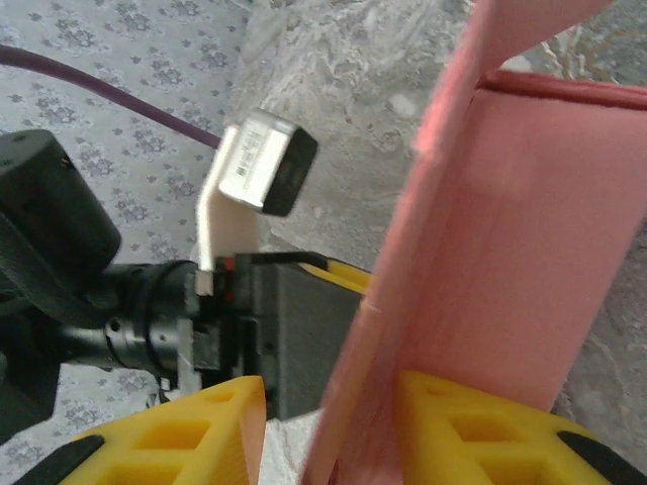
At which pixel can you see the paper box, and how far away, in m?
(526, 202), 0.084 m

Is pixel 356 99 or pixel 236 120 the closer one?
pixel 356 99

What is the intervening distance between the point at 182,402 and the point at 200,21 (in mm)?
706

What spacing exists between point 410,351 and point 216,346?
0.273 ft

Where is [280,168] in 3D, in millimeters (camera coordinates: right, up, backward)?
(-19, 32, -168)

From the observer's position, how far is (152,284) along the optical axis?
0.614 feet

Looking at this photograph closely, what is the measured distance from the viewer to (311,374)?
14.7 cm

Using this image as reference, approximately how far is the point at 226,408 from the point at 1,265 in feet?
0.461

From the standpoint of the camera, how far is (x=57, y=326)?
7.66 inches

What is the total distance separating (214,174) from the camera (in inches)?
6.77

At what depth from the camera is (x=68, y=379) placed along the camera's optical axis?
0.612 metres

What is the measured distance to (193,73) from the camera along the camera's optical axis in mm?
643

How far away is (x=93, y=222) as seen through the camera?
17.7 cm

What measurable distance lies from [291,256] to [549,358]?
13.5cm

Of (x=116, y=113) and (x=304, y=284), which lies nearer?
(x=304, y=284)

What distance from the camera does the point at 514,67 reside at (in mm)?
210

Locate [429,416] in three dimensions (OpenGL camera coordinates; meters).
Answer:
(0.018, -0.031, -0.069)

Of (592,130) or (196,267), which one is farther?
(196,267)
